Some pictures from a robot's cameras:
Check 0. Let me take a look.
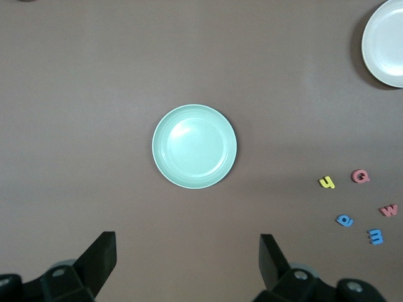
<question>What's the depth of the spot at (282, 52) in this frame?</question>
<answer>The camera is 56.6 centimeters from the spot at (282, 52).</answer>
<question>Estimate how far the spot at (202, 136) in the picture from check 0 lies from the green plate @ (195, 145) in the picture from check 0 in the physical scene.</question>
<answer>Close to 2.8 centimeters.</answer>
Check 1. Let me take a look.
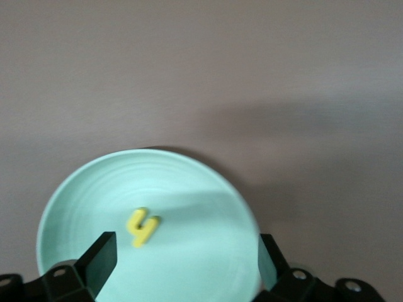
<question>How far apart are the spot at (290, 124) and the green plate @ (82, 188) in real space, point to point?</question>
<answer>That's roughly 19.9 centimeters.</answer>
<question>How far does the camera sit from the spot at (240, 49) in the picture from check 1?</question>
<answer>About 21.6 centimeters.</answer>
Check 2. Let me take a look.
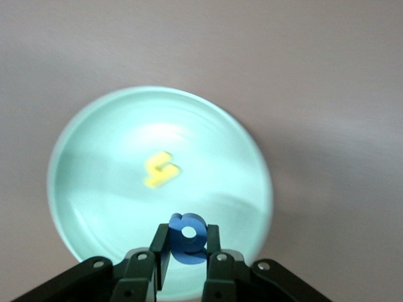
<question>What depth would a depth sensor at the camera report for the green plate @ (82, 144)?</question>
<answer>Its depth is about 22.2 centimeters.</answer>
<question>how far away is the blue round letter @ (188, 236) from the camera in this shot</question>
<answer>About 15.4 centimeters from the camera.</answer>
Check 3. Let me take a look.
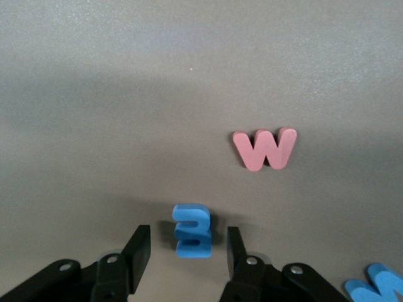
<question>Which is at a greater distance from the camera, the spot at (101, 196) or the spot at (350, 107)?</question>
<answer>Probably the spot at (101, 196).</answer>
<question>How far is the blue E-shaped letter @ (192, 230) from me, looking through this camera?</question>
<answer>Close to 15.4 centimeters.</answer>
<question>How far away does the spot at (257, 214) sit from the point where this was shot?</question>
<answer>That's 15.8 centimeters.</answer>
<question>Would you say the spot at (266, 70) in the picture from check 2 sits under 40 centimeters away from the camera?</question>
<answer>yes</answer>
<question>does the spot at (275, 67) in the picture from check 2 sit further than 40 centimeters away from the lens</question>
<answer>no</answer>
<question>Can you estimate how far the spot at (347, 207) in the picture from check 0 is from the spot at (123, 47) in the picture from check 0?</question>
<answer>66.8 centimeters or so.</answer>
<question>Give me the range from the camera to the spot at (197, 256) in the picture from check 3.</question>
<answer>Estimated at 15.9 centimeters.</answer>
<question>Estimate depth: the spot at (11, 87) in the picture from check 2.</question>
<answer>Looks like 23.3 centimeters.</answer>
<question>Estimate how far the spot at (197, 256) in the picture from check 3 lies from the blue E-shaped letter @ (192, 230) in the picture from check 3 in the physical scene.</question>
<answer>Looks like 1.9 centimeters.</answer>
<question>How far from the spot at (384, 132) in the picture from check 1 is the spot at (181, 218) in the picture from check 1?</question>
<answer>Roughly 20.2 centimeters in a straight line.</answer>
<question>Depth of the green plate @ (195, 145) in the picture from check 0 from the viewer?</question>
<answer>Around 59.1 centimeters.</answer>
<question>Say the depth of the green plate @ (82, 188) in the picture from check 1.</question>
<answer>Looks like 22.0 centimeters.</answer>
